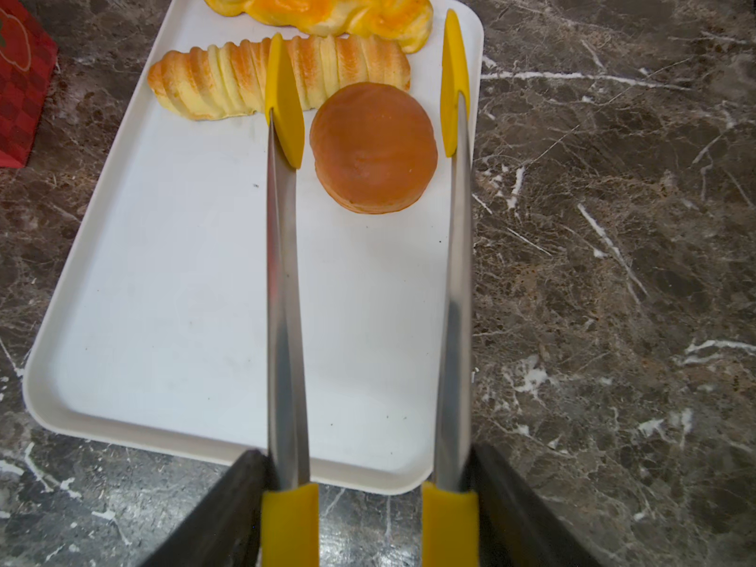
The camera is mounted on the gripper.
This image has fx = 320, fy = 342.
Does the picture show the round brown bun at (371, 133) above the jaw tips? yes
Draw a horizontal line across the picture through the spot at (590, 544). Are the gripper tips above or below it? above
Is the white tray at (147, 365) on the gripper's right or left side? left
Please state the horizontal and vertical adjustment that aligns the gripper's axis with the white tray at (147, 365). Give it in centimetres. left by 15.1; down by 5.5
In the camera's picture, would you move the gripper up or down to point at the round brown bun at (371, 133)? up
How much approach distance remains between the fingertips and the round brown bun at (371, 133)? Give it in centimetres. 17.8
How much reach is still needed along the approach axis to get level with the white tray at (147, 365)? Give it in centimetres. 10.5
